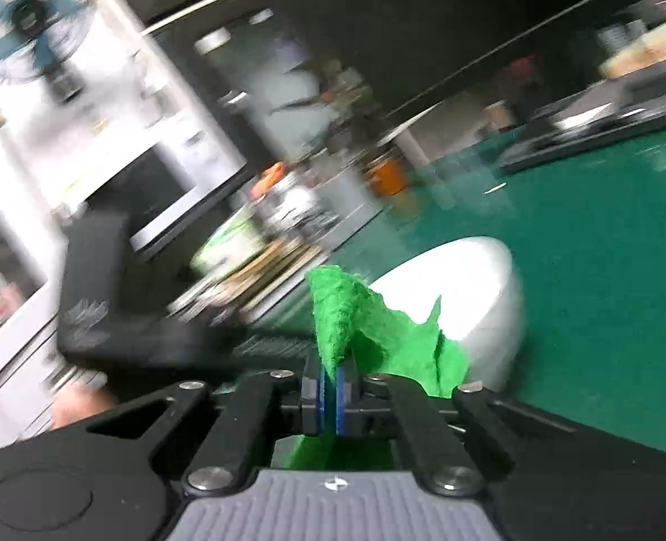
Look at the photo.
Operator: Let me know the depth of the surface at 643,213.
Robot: 8.5 in
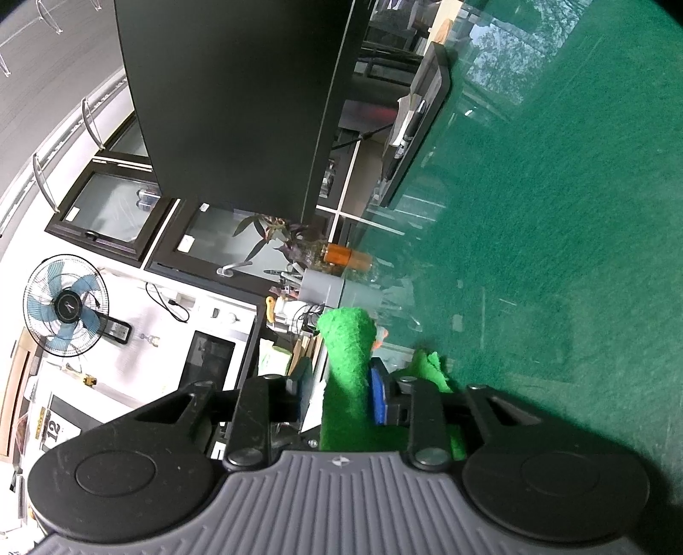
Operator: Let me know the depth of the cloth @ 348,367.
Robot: 5.2 in
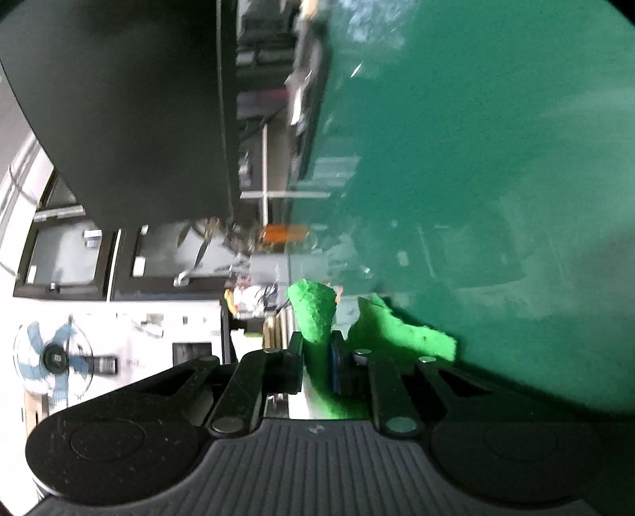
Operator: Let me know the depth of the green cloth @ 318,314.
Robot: 5.4 in
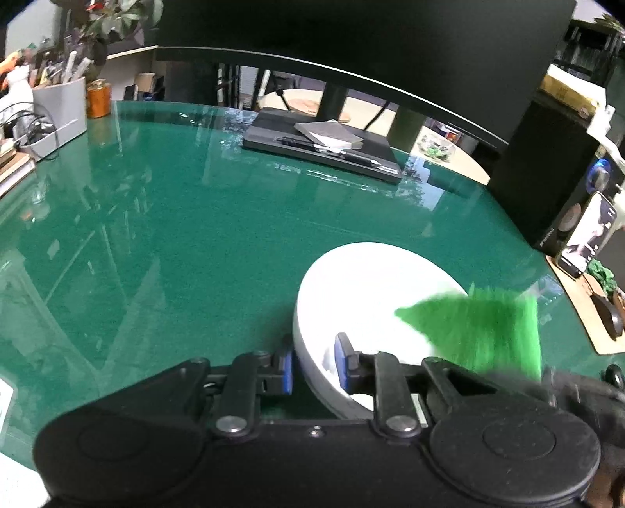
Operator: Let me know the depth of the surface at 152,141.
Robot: 12.1 in
